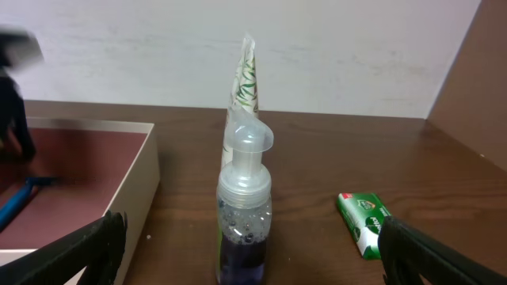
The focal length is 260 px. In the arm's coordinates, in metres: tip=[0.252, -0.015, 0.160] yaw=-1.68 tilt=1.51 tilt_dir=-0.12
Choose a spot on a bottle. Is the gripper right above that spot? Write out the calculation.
Bottle: pixel (243, 189)
Where the gripper would land: below the image
Error right in the image ≈ -0.004 m
Error up in the image ≈ 0.079 m
Image right, in the arm's axes = (cos(yaw), sin(yaw)) = (cos(-1.68), sin(-1.68)) = (-0.109, -0.994)
Image up, in the arm's axes = (-sin(yaw), cos(yaw)) = (0.994, -0.109)
Move = error right · image right + error up · image up = -0.004 · (-0.109, -0.994) + 0.079 · (0.994, -0.109) = (0.079, -0.005) m
Goal = tip + move = (0.252, -0.015) + (0.079, -0.005) = (0.331, -0.020) m
Length of the move = √(0.079² + (-0.005)²) = 0.079 m
Lined up (within 0.02 m)? 0.079 ≥ 0.02, so no
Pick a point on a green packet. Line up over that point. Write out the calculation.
Green packet: pixel (361, 208)
Where the gripper would land: below the image
Error right in the image ≈ 0.145 m
Error up in the image ≈ 0.176 m
Image right, in the arm's axes = (cos(yaw), sin(yaw)) = (cos(-1.68), sin(-1.68)) = (-0.109, -0.994)
Image up, in the arm's axes = (-sin(yaw), cos(yaw)) = (0.994, -0.109)
Move = error right · image right + error up · image up = 0.145 · (-0.109, -0.994) + 0.176 · (0.994, -0.109) = (0.159, -0.163) m
Goal = tip + move = (0.252, -0.015) + (0.159, -0.163) = (0.411, -0.178) m
Length of the move = √(0.159² + (-0.163)²) = 0.228 m
Already lined up (within 0.02 m)? 0.228 ≥ 0.02, so no
